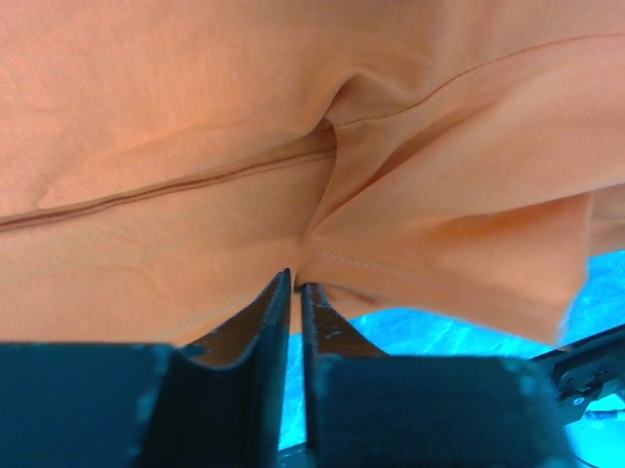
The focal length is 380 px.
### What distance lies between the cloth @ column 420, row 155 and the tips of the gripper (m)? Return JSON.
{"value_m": 0.072}

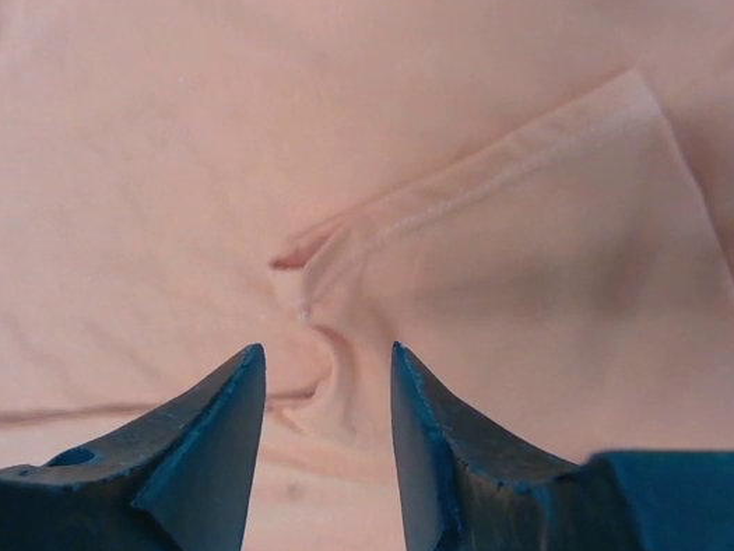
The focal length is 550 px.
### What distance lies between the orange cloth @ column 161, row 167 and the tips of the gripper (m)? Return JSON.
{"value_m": 0.118}

